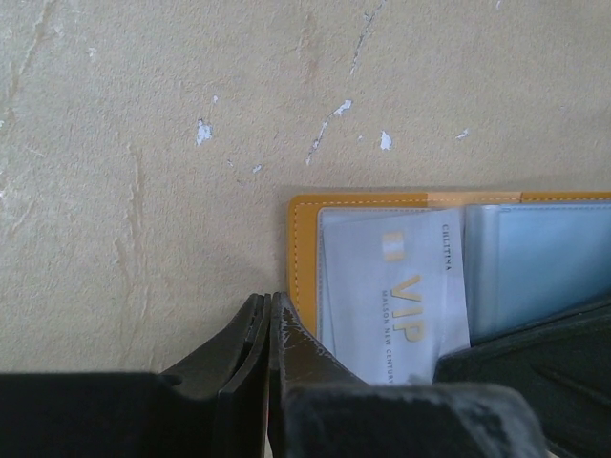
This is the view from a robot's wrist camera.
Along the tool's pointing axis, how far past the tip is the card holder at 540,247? About 0.023m.
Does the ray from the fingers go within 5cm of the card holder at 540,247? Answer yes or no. No.
